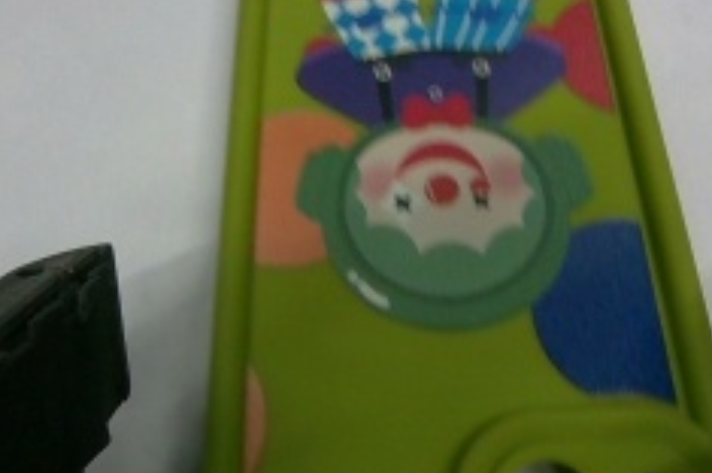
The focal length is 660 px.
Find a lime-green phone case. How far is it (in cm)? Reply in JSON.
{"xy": [474, 453], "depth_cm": 9.3}
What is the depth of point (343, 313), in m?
0.10
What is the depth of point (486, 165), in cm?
11.3
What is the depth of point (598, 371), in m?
0.10
